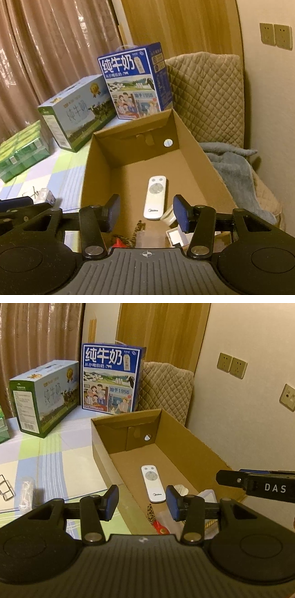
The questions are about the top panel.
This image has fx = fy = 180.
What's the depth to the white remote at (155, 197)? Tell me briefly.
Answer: 38.9 centimeters or so.
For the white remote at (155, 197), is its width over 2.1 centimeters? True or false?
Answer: true
